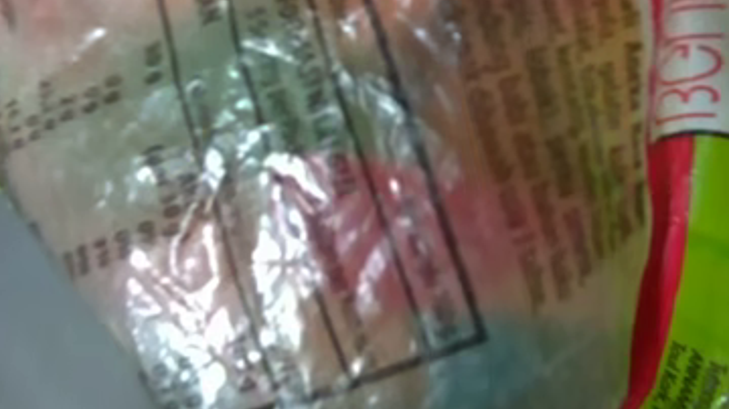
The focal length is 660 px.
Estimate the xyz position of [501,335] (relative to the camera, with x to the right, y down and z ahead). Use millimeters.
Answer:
(13, 13, 63)

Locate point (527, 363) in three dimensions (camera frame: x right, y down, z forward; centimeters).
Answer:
(1.6, 1.6, 6.3)

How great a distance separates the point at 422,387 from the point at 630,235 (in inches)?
1.05

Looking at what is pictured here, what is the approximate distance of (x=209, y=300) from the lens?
0.064 meters

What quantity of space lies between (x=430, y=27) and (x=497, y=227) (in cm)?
2.0

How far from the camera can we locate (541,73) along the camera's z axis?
0.064 m

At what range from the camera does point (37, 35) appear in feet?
0.233

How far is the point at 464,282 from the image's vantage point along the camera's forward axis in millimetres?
62

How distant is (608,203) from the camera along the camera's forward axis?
66 millimetres

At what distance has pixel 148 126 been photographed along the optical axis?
0.067 metres

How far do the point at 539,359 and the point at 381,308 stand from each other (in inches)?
0.65

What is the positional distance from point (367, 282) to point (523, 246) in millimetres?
15

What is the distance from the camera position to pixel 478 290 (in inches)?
2.45

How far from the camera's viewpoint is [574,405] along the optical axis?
65 millimetres

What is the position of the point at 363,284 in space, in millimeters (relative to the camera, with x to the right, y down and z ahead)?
(0, 7, 63)

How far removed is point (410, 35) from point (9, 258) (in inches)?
3.64

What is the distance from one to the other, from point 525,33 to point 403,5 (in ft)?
0.041

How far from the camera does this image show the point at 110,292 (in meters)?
0.067
